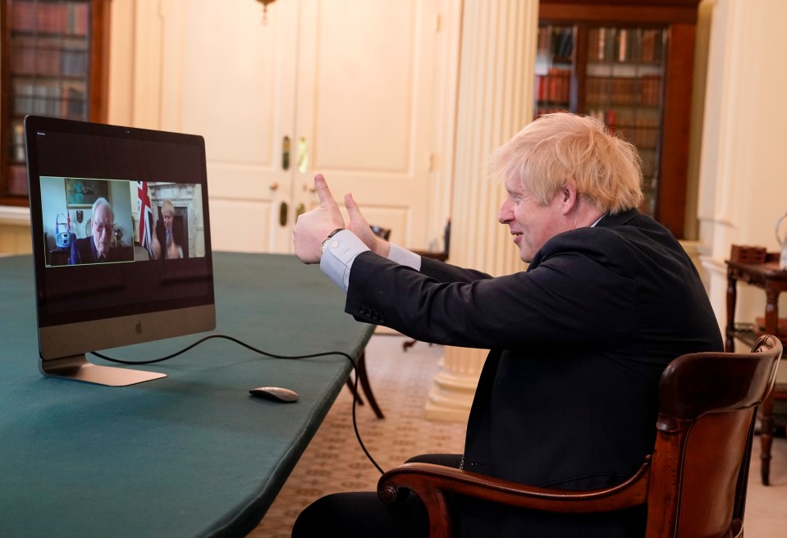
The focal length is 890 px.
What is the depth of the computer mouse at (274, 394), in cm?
161.8
